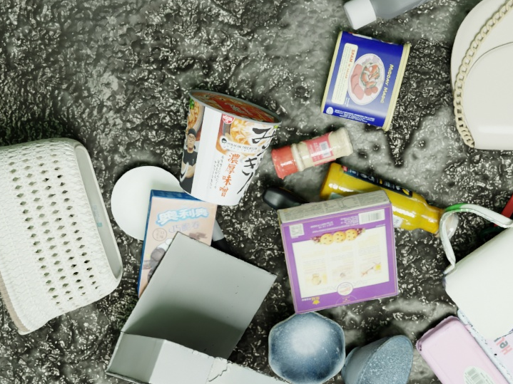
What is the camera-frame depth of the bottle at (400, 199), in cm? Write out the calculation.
Opposite edges: (325, 178), (456, 229)
Real size across the line of sight ≈ 19.0 cm
Apparent size = √((456 − 325)² + (229 − 178)²) = 141 px
Focal length ≈ 650 px
Depth = focal length × real size / apparent size = 650 × 19.0 / 141 = 87.6 cm
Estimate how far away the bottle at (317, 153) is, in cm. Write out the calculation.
Opposite edges: (273, 164), (350, 139)
Real size across the line of sight ≈ 10.9 cm
Apparent size = √((350 − 273)² + (164 − 139)²) = 81 px
Depth = focal length × real size / apparent size = 650 × 10.9 / 81 = 87.5 cm
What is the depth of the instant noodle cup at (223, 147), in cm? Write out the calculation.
Opposite edges: (238, 98), (206, 201)
Real size across the line of sight ≈ 14.1 cm
Apparent size = √((238 − 206)² + (201 − 98)²) = 108 px
Depth = focal length × real size / apparent size = 650 × 14.1 / 108 = 84.9 cm
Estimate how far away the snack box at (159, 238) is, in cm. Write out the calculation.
Opposite edges: (154, 190), (139, 296)
Real size across the line of sight ≈ 14.6 cm
Apparent size = √((154 − 139)² + (296 − 190)²) = 107 px
Depth = focal length × real size / apparent size = 650 × 14.6 / 107 = 88.7 cm
